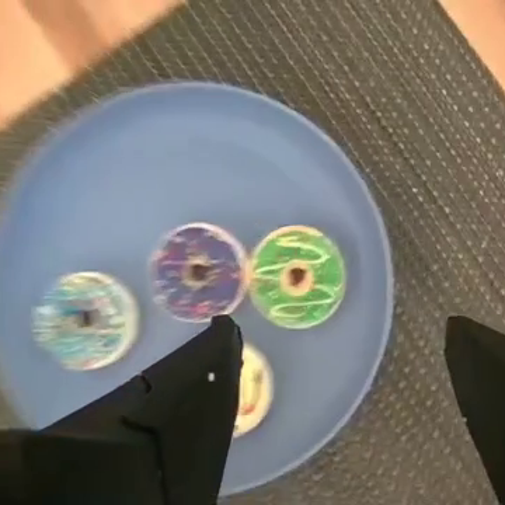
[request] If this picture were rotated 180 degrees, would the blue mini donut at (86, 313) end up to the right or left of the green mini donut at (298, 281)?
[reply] right
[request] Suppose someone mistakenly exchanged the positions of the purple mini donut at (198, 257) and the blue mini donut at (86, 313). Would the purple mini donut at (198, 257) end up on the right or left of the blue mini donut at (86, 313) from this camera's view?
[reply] left
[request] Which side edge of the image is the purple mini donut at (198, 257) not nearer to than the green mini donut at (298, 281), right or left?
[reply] right
